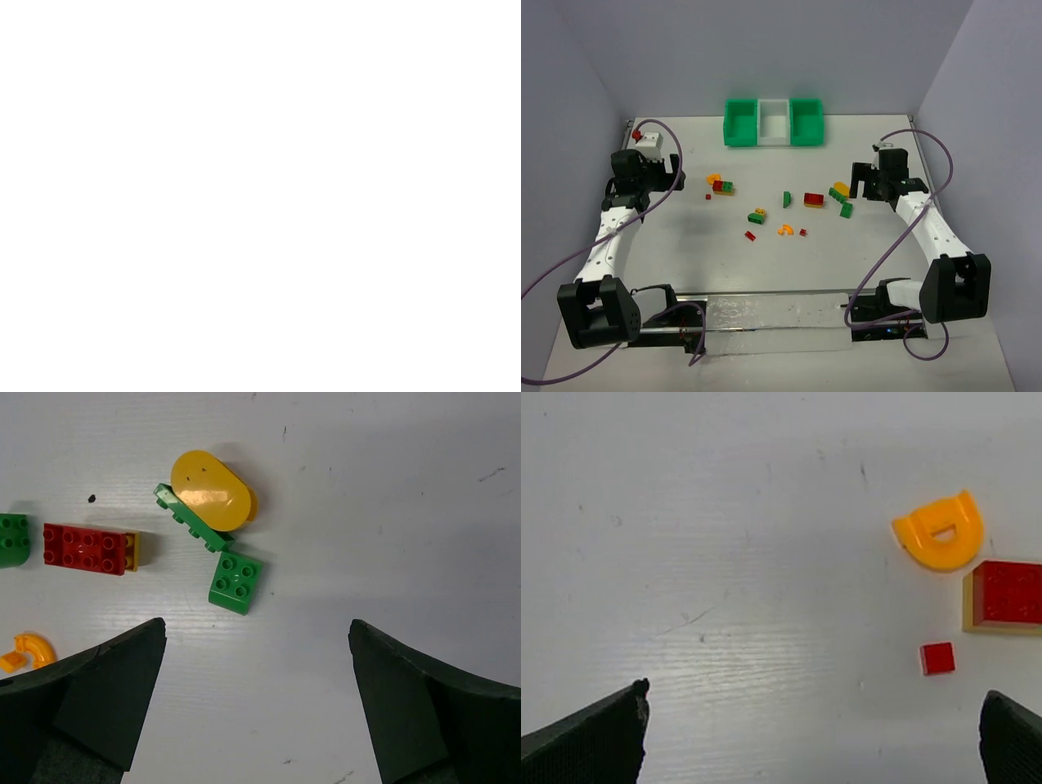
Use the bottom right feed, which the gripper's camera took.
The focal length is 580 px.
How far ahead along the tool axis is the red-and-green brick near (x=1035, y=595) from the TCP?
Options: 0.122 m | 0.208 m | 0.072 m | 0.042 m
0.122 m
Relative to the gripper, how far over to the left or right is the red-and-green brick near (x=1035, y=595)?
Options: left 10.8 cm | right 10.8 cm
right 10.8 cm
